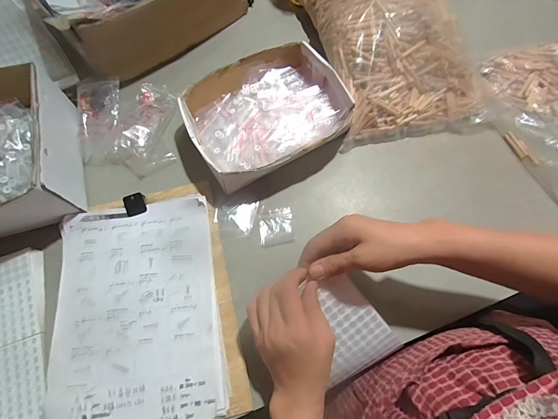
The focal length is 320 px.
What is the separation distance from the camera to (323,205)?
1.633 ft

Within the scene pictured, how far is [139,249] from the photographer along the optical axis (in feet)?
1.518

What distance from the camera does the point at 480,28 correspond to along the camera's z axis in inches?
28.28

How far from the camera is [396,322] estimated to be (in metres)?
0.487

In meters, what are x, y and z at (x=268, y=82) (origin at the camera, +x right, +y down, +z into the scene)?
(-0.018, -0.217, 0.548)

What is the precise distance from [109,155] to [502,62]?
2.289 ft

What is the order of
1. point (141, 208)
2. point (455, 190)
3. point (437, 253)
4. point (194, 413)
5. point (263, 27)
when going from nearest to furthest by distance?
point (437, 253), point (194, 413), point (141, 208), point (455, 190), point (263, 27)

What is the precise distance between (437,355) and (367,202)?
0.238 metres

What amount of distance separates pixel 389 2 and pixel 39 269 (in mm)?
668

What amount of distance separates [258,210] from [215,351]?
0.203 metres

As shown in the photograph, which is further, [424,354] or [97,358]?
[97,358]

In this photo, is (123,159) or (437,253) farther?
(123,159)

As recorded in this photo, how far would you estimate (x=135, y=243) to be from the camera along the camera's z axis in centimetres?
46.6

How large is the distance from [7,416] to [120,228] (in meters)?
0.252

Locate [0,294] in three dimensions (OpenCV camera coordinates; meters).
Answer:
(-0.377, 0.114, 0.436)

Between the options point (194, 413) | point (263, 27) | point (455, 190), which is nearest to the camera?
point (194, 413)

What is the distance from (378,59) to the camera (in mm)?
511

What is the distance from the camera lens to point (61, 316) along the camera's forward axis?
428mm

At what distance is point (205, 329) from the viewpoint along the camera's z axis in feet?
1.392

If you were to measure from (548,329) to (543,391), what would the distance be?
6.26 inches

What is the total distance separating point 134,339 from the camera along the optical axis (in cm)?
41.9

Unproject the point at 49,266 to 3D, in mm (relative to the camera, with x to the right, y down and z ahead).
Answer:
(-325, 81, 456)

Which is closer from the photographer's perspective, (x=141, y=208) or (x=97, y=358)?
(x=97, y=358)
